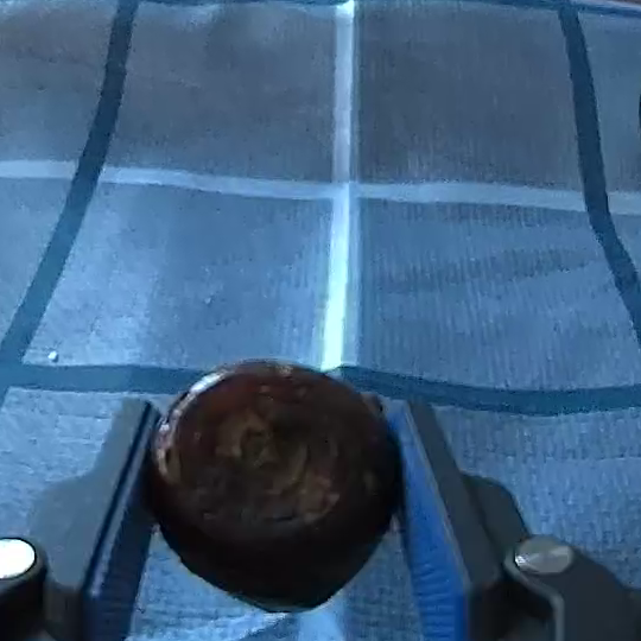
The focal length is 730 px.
narrower than 20 millimeters, the dark wrinkled round fruit?
Answer:
no
distance camera the dark wrinkled round fruit
Answer:
102 millimeters
